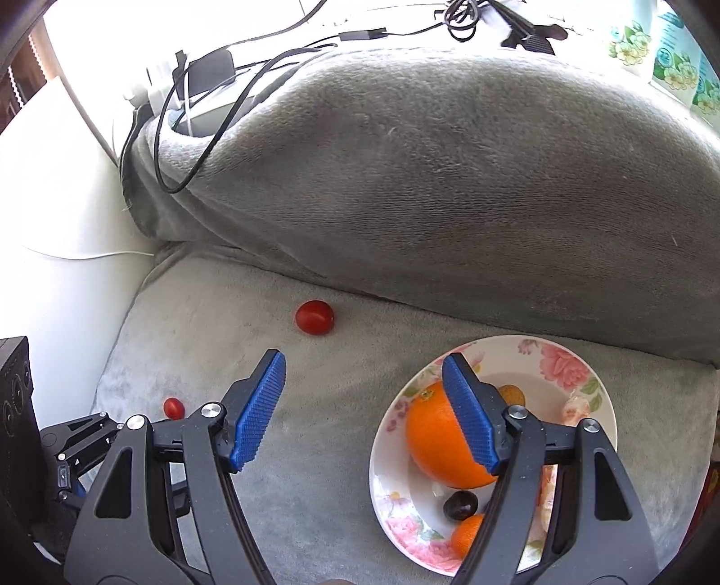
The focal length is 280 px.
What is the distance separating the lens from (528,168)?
0.292 ft

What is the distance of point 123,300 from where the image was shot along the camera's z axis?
1.091 ft

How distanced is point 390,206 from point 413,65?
0.218 ft

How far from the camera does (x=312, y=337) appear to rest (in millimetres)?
245

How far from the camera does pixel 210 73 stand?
180 millimetres

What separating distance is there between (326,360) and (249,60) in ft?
1.071

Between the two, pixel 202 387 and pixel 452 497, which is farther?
pixel 202 387

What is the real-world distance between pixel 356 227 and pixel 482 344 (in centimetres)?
11.7

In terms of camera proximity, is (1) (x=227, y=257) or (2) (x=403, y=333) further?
(1) (x=227, y=257)

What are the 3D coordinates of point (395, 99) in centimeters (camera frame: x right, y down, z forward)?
(1.3, -7.2, 9.0)

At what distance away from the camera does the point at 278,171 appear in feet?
0.455

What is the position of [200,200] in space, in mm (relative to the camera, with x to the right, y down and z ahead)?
(-154, -80, 225)

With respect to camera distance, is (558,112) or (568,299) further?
(568,299)

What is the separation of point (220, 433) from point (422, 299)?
0.598 feet

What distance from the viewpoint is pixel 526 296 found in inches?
6.82

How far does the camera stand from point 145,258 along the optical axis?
1.169 feet

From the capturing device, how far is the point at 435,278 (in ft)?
0.610

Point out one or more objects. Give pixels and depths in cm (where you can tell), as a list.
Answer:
- large grey pillow (427, 180): 10.9 cm
- floral plate (599, 405)
